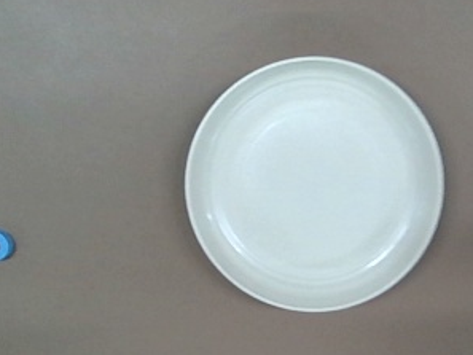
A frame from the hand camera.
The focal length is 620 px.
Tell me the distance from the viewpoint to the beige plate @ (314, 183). About 49.6 centimetres.
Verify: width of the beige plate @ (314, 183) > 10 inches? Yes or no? No.
